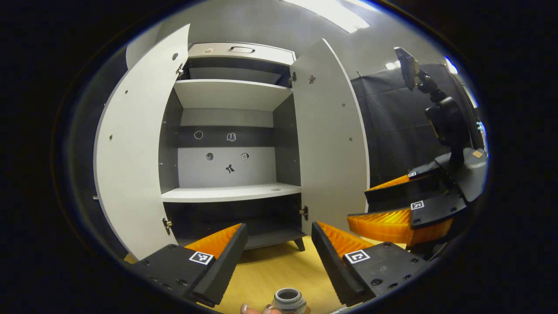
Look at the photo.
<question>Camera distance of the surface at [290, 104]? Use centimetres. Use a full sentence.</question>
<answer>The z-distance from the camera to the surface at [290, 104] is 54.8 cm.</answer>
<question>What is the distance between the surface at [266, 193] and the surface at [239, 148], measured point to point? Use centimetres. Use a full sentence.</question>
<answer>The distance from the surface at [266, 193] to the surface at [239, 148] is 34.1 cm.</answer>
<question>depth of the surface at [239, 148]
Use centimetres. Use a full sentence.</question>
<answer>The depth of the surface at [239, 148] is 66.3 cm.</answer>
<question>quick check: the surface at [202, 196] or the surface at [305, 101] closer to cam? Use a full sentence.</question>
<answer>In the depth comparison of the surface at [202, 196] and the surface at [305, 101], the closer one is the surface at [202, 196].</answer>
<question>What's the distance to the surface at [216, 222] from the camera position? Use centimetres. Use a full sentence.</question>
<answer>Looking through the camera, the surface at [216, 222] is about 57.0 cm away.</answer>
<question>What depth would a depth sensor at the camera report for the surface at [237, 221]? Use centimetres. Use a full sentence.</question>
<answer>The photo places the surface at [237, 221] at a depth of 59.3 cm.</answer>
